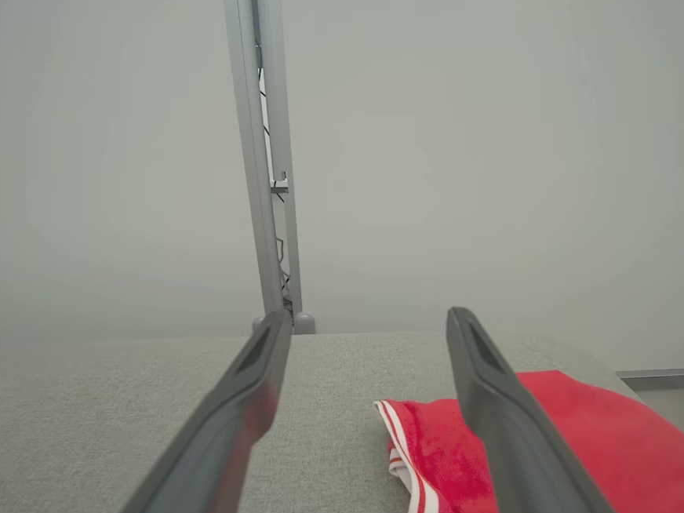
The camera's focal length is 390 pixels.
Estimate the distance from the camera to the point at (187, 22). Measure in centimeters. 56.9 centimeters
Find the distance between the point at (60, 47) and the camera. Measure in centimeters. 57.6 centimeters
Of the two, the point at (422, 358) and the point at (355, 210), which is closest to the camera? the point at (422, 358)
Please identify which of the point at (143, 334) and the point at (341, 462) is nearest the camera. the point at (341, 462)
